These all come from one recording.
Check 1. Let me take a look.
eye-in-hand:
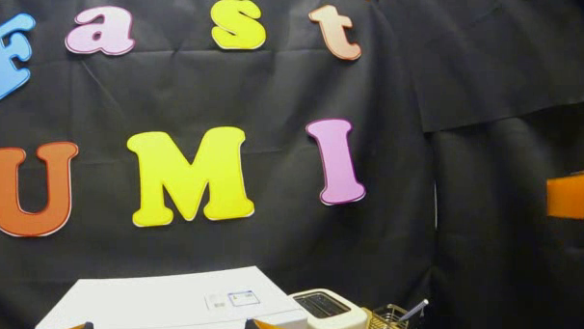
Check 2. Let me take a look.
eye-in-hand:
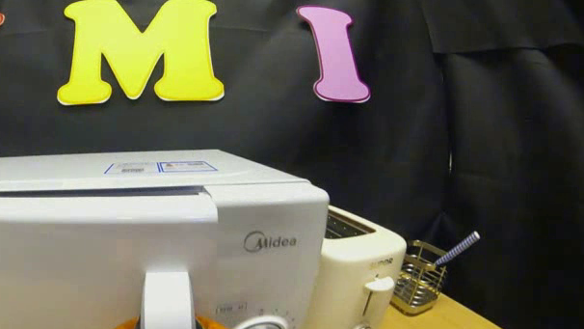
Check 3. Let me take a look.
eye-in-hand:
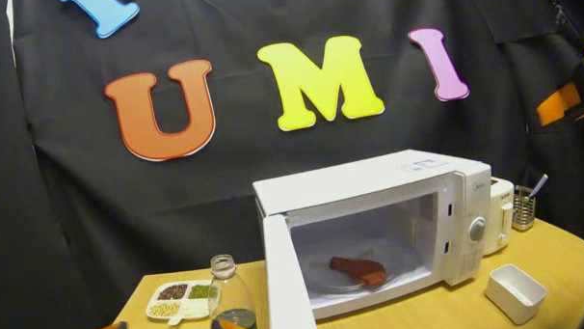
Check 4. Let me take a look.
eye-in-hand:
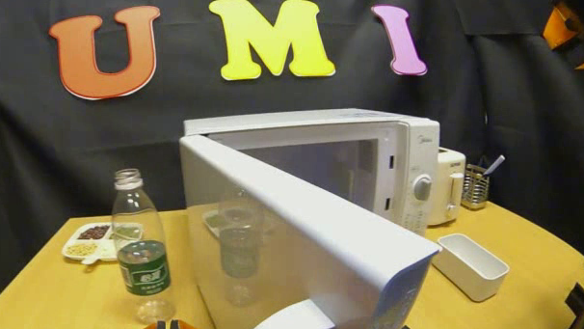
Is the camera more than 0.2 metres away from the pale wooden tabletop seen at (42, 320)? yes
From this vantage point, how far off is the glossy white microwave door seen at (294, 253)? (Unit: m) 0.132
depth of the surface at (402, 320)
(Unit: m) 0.109
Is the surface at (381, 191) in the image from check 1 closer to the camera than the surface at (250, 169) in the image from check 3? no
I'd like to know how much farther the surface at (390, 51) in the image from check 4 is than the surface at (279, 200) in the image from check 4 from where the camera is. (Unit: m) 0.796
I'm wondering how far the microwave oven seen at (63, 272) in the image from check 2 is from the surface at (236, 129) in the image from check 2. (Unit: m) 0.550
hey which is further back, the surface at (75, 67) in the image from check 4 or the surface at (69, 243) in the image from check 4 surface at (75, 67) in the image from check 4
